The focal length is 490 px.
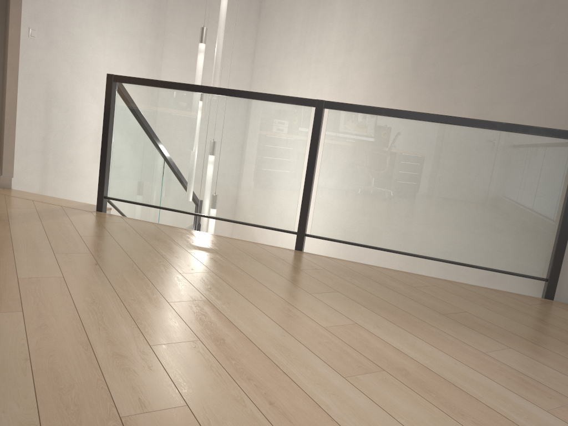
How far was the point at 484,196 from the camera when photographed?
300 centimetres

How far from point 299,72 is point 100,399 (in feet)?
15.9

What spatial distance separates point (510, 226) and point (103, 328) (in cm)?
239

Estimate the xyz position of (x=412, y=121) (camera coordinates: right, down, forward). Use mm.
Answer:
(799, -569, 3049)

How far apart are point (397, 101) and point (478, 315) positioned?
2323 mm

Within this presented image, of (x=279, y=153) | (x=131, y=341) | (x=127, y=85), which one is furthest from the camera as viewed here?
(x=127, y=85)

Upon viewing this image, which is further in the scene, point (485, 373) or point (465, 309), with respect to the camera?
point (465, 309)

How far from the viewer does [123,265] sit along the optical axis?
2.46 metres

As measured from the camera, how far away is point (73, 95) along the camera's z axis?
4.57m

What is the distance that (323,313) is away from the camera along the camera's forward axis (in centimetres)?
219

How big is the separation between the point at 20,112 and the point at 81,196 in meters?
1.15

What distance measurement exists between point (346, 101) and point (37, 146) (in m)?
2.86

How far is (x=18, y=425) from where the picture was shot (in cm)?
117

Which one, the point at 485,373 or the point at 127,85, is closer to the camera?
the point at 485,373

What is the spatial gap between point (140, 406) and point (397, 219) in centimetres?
220

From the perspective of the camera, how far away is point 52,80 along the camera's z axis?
4.28 meters

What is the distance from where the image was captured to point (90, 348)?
158cm

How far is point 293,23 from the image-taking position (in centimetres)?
577

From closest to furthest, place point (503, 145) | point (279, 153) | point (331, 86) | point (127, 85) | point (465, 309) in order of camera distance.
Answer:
point (465, 309), point (503, 145), point (279, 153), point (127, 85), point (331, 86)

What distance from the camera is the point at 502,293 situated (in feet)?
9.71

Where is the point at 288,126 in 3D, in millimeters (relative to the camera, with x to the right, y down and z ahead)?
(31, -573, 3247)

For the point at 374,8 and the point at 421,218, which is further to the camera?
the point at 374,8

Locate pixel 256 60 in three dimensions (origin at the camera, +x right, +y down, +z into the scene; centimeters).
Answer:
(-36, -203, 653)
